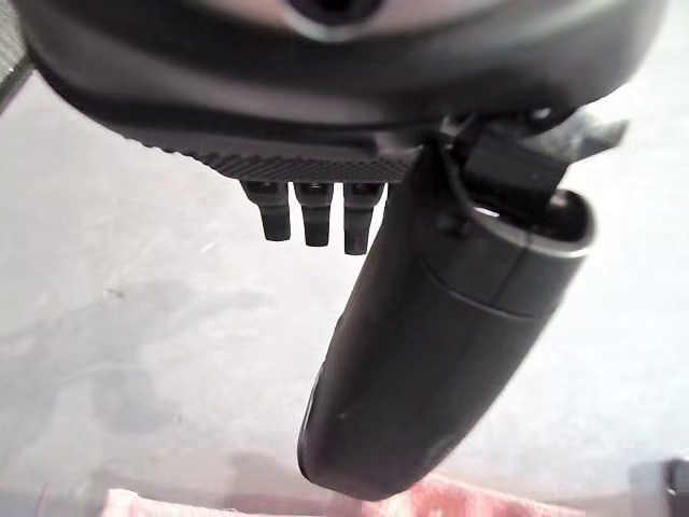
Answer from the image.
nearest to cam (the spot at pixel (498, 417)|the spot at pixel (132, 37)):
the spot at pixel (132, 37)
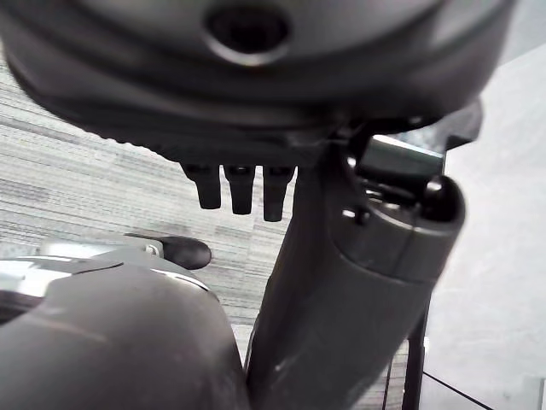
nearest to cam (the spot at pixel (281, 179)|the spot at pixel (234, 251)):
the spot at pixel (281, 179)
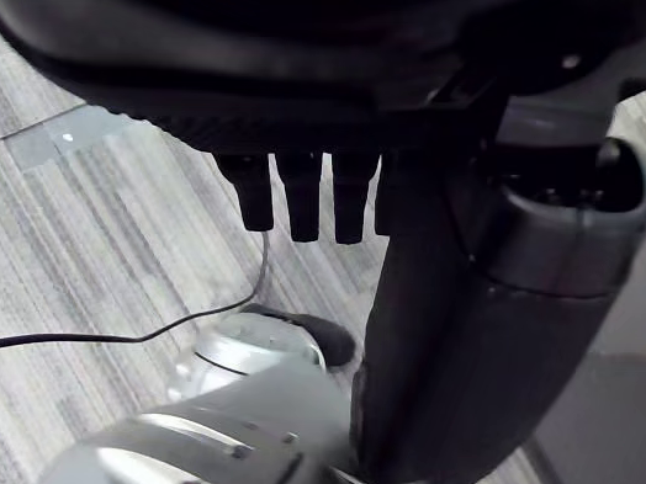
nearest to cam (the spot at pixel (278, 129)|the spot at pixel (78, 266)):
the spot at pixel (278, 129)
